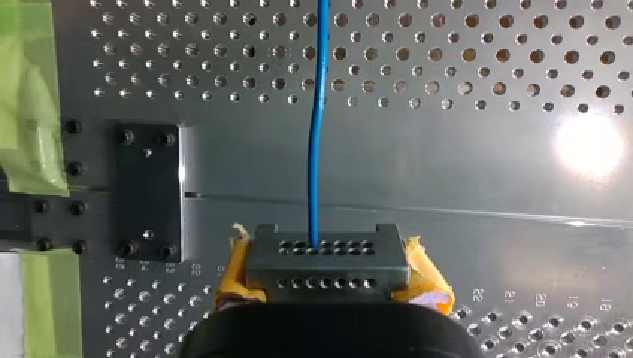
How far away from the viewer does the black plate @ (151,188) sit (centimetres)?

It's about 32 centimetres away.

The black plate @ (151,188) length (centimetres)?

It's 10 centimetres long.

